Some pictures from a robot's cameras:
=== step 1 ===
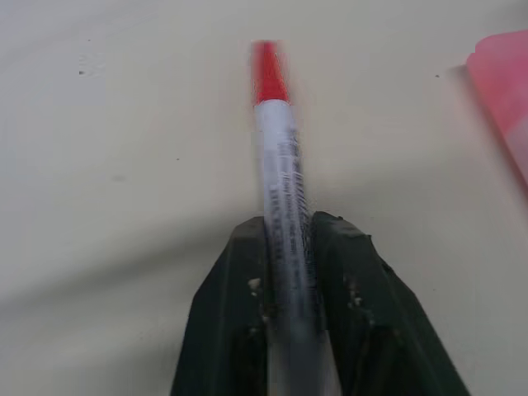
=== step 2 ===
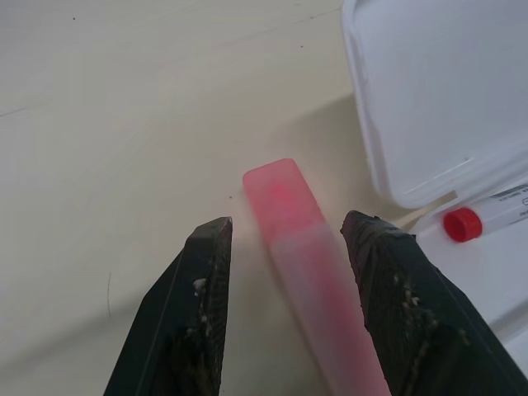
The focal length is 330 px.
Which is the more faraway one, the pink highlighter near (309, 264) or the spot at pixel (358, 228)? pink highlighter near (309, 264)
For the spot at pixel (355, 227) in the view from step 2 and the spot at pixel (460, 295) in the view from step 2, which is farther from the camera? spot at pixel (355, 227) in the view from step 2
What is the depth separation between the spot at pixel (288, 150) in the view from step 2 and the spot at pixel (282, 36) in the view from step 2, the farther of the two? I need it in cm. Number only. 6.0
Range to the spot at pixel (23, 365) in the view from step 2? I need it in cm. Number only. 11.7
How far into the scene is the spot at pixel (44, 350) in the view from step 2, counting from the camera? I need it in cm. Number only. 11.9
